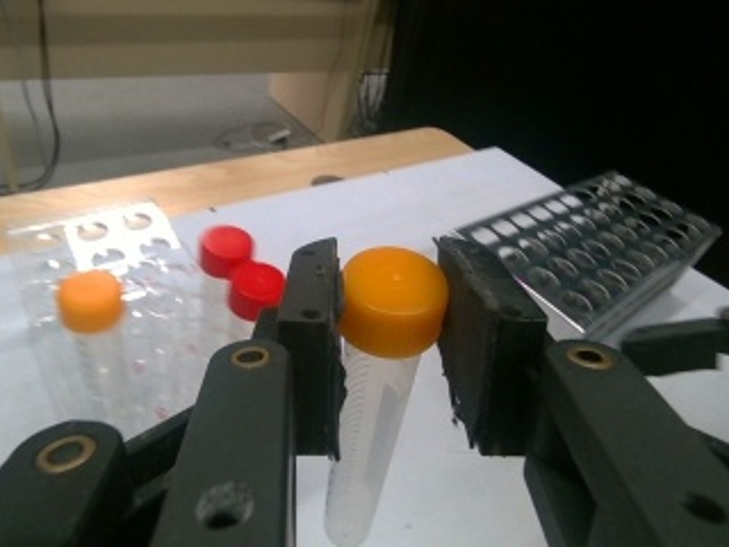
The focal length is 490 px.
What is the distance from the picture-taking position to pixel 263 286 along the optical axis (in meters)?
0.17

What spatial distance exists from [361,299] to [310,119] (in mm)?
2131

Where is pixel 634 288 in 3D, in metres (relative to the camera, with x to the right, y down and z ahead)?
(0.173, 0.009, 0.327)

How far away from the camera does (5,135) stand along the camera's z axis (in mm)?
1300

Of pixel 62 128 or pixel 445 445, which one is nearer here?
pixel 445 445

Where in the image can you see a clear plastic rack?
(117, 226)

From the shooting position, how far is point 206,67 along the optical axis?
147.1 centimetres

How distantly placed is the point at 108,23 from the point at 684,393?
1443 millimetres

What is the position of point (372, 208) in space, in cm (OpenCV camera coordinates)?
(0.7, -6.1, 46.6)

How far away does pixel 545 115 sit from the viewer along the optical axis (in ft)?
3.88

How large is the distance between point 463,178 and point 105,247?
15.88 inches

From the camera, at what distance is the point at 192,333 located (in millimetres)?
219

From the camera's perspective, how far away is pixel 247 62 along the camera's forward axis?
154.1 centimetres

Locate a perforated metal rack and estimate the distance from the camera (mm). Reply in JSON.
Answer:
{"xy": [595, 242], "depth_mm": 359}

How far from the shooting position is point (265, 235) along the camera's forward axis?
397 millimetres

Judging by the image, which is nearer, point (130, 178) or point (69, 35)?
point (130, 178)

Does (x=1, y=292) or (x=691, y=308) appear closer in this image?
(x=1, y=292)

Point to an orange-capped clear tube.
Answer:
(392,299)

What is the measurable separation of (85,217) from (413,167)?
0.37 m

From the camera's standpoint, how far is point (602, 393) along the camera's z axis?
0.07 meters
